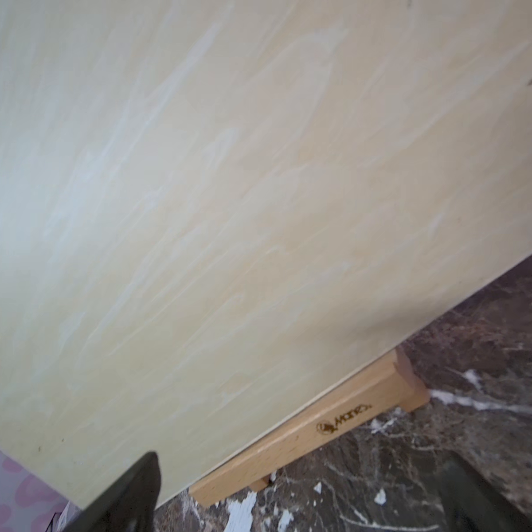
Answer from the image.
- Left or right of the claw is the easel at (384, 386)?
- Right, as far as I can tell.
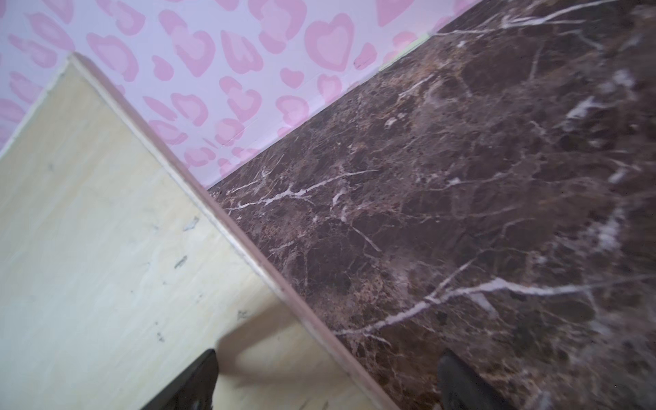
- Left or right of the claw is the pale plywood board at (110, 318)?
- Left, as far as I can tell.
